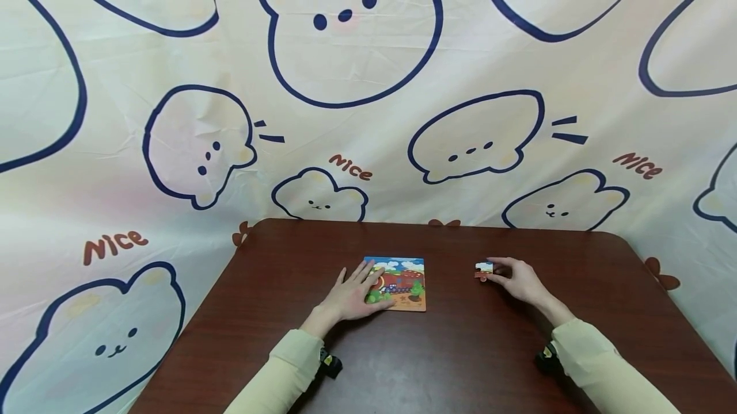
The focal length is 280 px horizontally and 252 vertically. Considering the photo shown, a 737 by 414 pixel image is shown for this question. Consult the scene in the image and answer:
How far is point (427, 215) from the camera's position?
2.469ft

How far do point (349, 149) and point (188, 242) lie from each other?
38.2 centimetres

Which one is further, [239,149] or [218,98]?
[239,149]

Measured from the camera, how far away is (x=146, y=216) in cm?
45.1

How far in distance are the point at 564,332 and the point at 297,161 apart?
0.618 meters

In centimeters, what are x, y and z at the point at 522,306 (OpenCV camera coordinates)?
(30.2, 22.5, 56.4)

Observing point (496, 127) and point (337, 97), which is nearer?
point (337, 97)

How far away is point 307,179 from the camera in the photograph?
2.192 feet

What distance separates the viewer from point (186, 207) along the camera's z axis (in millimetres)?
530

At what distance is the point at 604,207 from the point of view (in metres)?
0.653

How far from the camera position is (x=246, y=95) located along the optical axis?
0.541 meters

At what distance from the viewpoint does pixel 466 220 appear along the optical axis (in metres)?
0.747

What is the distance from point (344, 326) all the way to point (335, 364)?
0.280ft

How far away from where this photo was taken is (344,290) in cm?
56.2

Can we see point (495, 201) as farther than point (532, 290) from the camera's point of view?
Yes

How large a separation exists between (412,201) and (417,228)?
0.331 ft

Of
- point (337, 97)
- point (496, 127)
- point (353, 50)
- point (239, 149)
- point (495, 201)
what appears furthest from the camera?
point (495, 201)

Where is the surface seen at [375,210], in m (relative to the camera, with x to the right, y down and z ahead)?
(0.000, 0.009, 0.748)

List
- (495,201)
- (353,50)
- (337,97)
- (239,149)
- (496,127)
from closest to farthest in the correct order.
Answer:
(353,50) < (337,97) < (496,127) < (239,149) < (495,201)

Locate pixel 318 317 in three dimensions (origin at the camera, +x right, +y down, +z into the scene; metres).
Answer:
(-0.101, 0.217, 0.488)

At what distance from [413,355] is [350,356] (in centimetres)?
11.6

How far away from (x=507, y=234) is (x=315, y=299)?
528 millimetres

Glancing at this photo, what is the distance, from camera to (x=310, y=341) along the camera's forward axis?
1.469 ft
